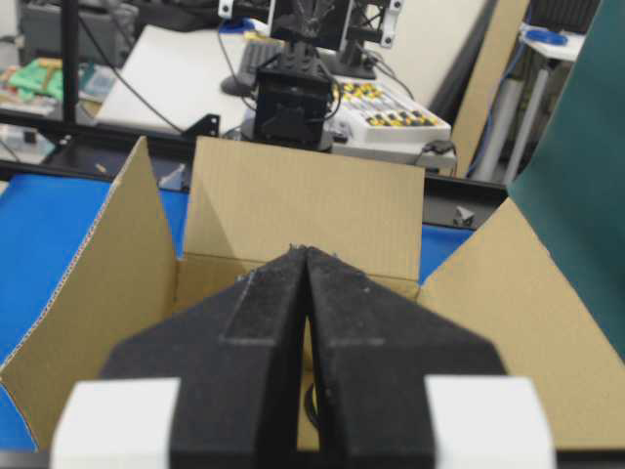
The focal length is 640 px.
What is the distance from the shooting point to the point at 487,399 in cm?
8.0

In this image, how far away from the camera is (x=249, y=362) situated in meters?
0.086

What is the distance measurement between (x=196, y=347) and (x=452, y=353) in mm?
38

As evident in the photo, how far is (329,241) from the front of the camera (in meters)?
0.490

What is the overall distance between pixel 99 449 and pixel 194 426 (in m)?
0.012

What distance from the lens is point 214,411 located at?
8.0 cm

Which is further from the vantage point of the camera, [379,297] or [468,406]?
[379,297]

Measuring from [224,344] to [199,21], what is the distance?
4.808ft

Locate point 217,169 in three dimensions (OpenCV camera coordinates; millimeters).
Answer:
(-70, -57, 486)

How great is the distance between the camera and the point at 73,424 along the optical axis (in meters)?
0.078

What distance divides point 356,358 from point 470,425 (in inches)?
0.68

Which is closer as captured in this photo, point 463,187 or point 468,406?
point 468,406

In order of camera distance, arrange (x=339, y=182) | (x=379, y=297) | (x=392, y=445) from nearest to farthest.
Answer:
(x=392, y=445) < (x=379, y=297) < (x=339, y=182)

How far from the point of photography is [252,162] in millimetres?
487

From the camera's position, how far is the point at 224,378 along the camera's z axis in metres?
0.085

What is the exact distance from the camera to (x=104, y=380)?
0.279 feet

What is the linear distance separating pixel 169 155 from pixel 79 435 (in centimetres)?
86.1

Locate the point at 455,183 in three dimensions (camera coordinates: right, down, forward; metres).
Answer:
(0.216, -0.089, 0.935)

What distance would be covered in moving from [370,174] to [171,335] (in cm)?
40.5

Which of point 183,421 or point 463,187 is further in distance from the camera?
point 463,187

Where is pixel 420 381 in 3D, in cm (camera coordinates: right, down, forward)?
(1.5, 1.8, 8.4)

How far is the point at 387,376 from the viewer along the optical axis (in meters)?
0.085

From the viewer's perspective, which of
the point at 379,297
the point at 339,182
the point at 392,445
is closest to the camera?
the point at 392,445
